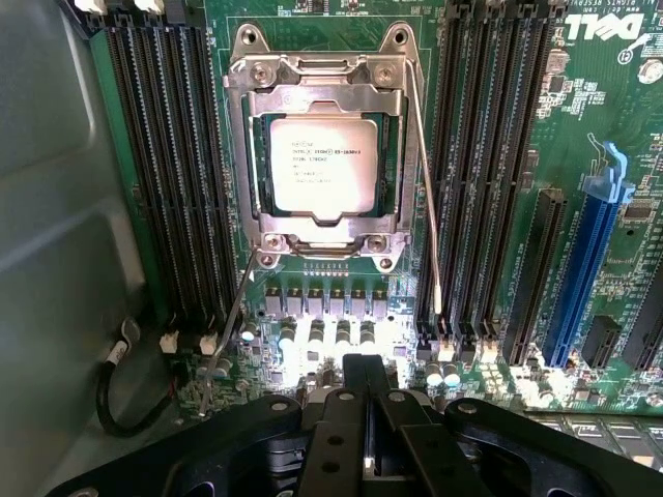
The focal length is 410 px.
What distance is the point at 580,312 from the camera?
7.43 inches

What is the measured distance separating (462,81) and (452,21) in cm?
2.1

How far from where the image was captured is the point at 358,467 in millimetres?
76

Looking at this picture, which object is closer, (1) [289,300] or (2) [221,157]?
(2) [221,157]

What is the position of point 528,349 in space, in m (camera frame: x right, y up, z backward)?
(0.104, -0.050, -0.212)

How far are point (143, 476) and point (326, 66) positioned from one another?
0.452 feet

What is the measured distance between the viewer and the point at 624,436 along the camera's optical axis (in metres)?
0.223

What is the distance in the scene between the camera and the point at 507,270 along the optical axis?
0.191m

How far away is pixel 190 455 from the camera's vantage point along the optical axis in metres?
0.083

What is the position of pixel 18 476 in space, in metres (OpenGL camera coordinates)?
(-0.106, -0.076, -0.137)

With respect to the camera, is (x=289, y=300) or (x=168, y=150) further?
(x=289, y=300)

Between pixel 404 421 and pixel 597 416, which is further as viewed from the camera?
pixel 597 416

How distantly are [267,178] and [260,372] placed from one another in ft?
0.377

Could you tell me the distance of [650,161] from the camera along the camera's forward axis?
0.540 ft

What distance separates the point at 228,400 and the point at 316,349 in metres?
0.072

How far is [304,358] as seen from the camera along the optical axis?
0.737ft

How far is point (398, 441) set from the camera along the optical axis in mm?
89
